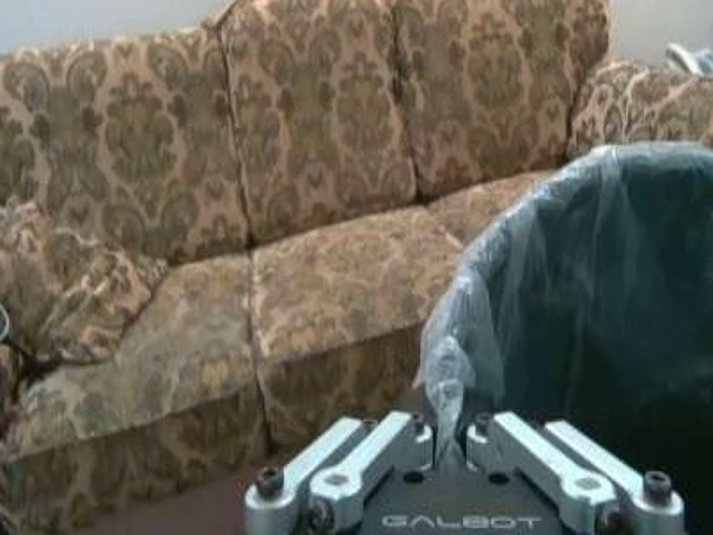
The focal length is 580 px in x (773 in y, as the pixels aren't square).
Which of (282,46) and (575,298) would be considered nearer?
(575,298)

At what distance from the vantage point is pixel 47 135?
168.3 cm

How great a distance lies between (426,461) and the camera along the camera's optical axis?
18.5 centimetres

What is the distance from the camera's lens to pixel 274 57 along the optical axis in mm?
1761

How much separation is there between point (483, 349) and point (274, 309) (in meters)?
1.217

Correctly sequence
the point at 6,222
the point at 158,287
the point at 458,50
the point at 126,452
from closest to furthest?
the point at 126,452 < the point at 6,222 < the point at 158,287 < the point at 458,50

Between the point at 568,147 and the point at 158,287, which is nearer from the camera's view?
the point at 158,287

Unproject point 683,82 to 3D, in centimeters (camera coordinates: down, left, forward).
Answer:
(-39.6, -93.6, 153.4)

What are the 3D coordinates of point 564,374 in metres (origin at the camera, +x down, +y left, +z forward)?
(0.041, -0.107, 0.287)

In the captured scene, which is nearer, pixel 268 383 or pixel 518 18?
pixel 268 383

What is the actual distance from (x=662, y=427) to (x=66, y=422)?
1.219 meters

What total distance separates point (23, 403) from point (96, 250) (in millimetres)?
359

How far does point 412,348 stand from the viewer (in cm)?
129.9

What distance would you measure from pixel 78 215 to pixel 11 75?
1.095 feet

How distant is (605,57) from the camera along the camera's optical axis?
1.917 m

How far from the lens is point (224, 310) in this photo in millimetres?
1484

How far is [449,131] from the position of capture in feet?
6.061

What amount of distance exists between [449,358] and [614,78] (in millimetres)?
1831

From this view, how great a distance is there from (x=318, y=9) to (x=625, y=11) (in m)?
1.340

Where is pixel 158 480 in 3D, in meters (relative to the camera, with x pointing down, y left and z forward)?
(0.331, 0.406, 1.268)

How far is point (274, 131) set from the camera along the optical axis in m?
1.783

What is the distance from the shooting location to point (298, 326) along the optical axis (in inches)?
52.46

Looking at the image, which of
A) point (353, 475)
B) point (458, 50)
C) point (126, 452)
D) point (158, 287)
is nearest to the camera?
point (353, 475)
